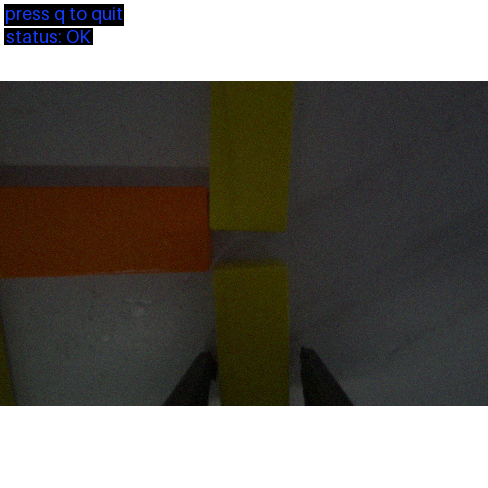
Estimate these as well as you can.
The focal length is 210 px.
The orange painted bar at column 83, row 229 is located 0.08 metres from the end effector's fingertips.
